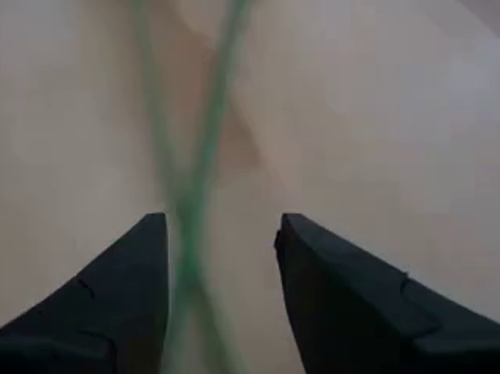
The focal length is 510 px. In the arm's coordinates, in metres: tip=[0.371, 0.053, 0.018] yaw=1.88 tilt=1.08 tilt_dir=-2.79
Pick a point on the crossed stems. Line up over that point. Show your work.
Crossed stems: pixel (190, 226)
Going straight down, the gripper lands at: (231, 295)
Offset right in the picture ≈ -0.010 m
Offset up in the picture ≈ 0.021 m
Picture right, in the arm's axes = (cos(yaw), sin(yaw)) = (cos(1.88), sin(1.88)) = (-0.304, 0.953)
Picture up, in the arm's axes = (-sin(yaw), cos(yaw)) = (-0.953, -0.304)
Move = offset right × picture right + offset up × picture up = -0.010 × (-0.304, 0.953) + 0.021 × (-0.953, -0.304) = (-0.017, -0.016) m
Goal = tip + move = (0.371, 0.053) + (-0.017, -0.016) = (0.354, 0.037) m
Length of the move = √((-0.017)² + (-0.016)²) = 0.023 m
Lined up before the move (within 0.02 m)? 0.023 ≥ 0.02, so no
